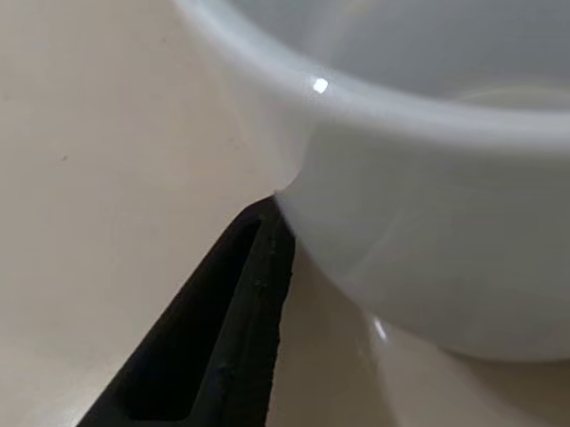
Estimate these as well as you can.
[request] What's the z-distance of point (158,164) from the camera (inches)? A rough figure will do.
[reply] 5in
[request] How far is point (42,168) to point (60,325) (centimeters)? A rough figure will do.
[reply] 3cm
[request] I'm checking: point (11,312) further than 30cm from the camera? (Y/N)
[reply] N
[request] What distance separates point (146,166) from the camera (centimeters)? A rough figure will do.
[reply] 13cm
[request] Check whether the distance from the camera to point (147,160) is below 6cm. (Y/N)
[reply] N
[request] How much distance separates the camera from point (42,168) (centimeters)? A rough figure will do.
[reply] 14cm
